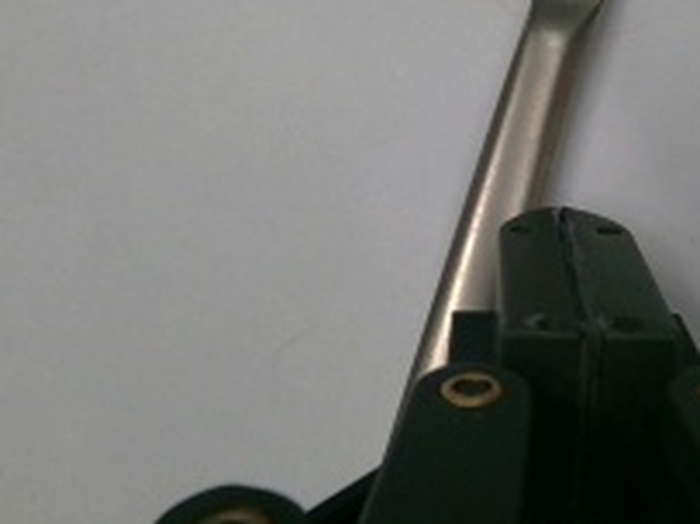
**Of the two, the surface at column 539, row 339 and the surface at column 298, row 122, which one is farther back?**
surface at column 298, row 122

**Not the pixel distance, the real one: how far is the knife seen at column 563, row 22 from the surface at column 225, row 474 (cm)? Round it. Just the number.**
9

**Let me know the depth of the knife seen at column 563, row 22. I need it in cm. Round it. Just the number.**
11

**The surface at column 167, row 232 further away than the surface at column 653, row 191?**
yes

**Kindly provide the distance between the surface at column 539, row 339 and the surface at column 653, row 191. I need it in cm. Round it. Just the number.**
5

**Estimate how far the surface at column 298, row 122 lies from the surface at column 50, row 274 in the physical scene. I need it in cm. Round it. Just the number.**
5

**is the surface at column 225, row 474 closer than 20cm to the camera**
yes

